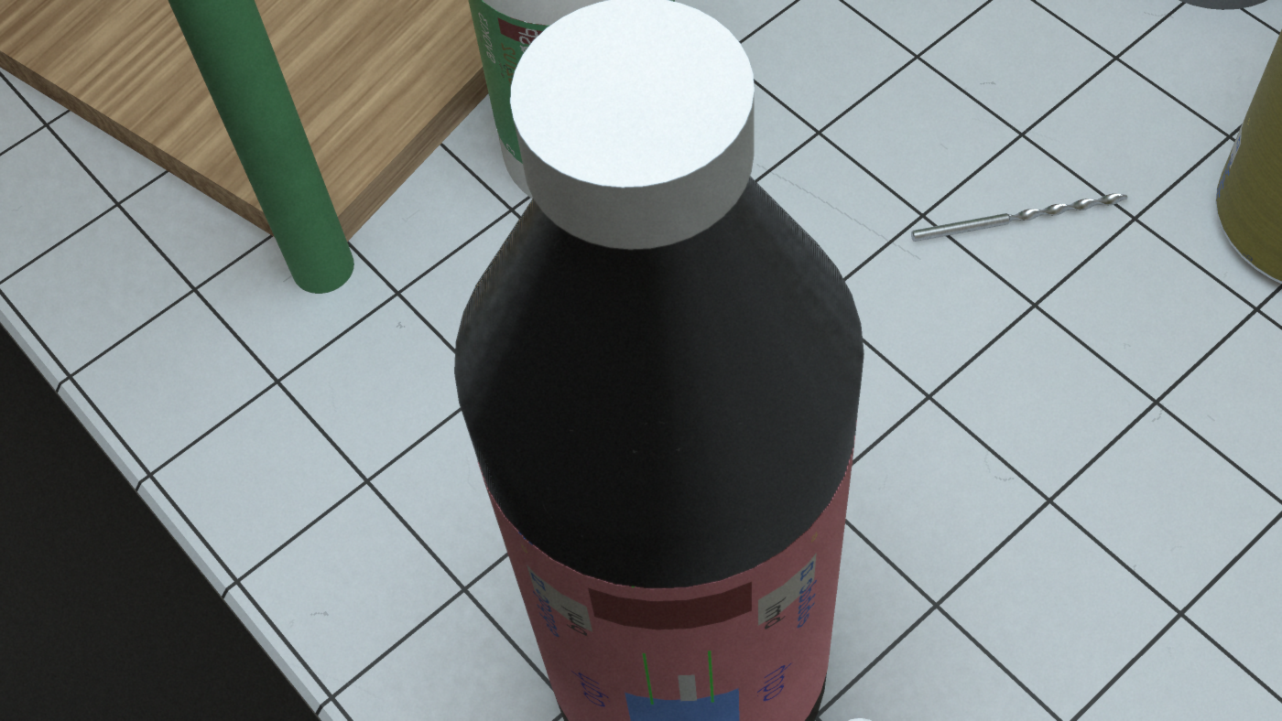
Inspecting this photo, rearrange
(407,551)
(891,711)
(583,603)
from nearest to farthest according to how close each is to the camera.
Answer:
(583,603)
(891,711)
(407,551)

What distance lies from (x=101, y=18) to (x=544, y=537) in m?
0.295

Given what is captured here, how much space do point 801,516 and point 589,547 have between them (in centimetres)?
3.4

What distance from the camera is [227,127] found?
374 mm

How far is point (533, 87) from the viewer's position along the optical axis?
0.197 meters

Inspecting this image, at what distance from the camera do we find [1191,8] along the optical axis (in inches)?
18.24

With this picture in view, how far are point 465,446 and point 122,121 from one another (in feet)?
0.470

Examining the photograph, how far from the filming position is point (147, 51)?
463 mm

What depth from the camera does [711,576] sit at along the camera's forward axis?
249 millimetres

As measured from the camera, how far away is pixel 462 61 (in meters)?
0.454

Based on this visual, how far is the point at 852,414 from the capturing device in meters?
0.244

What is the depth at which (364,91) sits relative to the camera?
1.479 ft

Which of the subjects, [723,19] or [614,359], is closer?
[614,359]

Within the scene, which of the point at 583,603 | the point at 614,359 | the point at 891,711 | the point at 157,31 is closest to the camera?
the point at 614,359

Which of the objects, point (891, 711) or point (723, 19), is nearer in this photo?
point (891, 711)

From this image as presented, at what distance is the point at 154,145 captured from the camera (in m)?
0.446

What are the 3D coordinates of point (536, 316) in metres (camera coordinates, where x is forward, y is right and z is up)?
(0.220, -0.014, 0.006)

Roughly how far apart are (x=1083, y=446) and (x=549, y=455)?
20.5 cm

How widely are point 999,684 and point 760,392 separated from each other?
0.558 ft

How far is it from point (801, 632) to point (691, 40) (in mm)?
133

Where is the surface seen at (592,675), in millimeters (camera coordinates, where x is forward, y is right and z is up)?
(298, -9, -59)

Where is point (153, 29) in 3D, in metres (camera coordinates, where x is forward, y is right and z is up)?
(0.468, -0.143, 0.097)

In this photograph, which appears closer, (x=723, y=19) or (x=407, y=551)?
(x=407, y=551)
